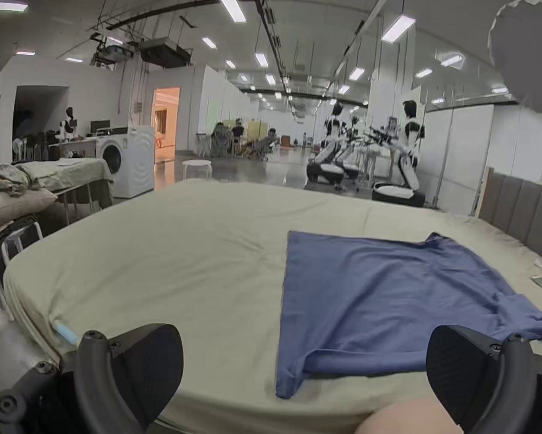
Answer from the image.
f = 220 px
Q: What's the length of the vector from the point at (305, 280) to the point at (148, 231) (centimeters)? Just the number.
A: 45.4
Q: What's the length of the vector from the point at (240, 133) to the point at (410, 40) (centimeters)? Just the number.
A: 639.5
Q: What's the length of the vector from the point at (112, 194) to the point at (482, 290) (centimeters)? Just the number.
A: 220.6
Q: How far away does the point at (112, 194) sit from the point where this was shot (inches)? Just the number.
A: 61.0
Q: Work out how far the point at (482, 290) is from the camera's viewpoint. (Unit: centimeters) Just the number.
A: 33.9
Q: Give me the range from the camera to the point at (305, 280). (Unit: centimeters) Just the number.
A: 41.4
